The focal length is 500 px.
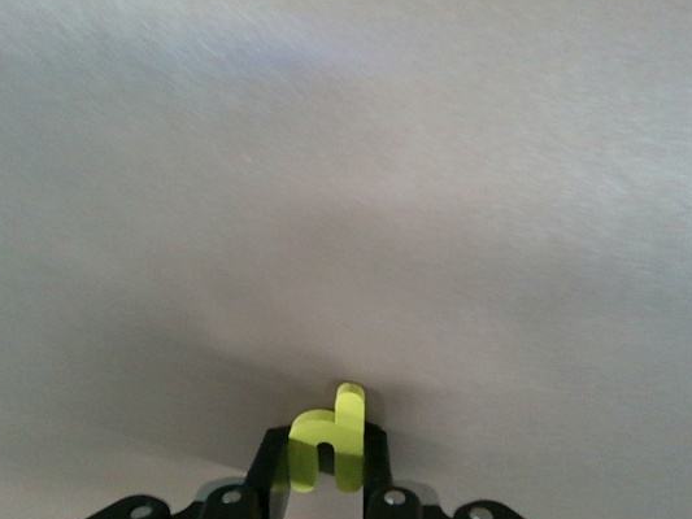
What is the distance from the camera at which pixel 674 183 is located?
13.2 cm

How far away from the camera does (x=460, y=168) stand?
135mm

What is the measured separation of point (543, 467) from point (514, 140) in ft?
0.331

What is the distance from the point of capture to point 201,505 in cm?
12.0

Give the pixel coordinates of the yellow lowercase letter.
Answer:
(330, 437)

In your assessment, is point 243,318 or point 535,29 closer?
point 535,29

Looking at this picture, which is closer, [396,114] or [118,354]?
[396,114]

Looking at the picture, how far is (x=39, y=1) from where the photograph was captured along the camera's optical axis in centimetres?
13.4

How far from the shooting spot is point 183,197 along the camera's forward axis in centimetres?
14.2

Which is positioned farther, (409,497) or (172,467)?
(172,467)

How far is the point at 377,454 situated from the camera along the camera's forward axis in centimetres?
13.9

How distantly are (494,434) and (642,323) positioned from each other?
0.054 m

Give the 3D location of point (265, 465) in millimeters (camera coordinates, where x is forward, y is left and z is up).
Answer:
(133, 22, -56)

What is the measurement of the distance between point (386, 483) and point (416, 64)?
10.7 cm

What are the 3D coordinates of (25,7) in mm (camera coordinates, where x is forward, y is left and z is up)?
(134, 83, 65)

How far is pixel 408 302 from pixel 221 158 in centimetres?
6.6

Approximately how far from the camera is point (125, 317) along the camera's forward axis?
15.2 centimetres

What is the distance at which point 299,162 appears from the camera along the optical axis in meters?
0.138
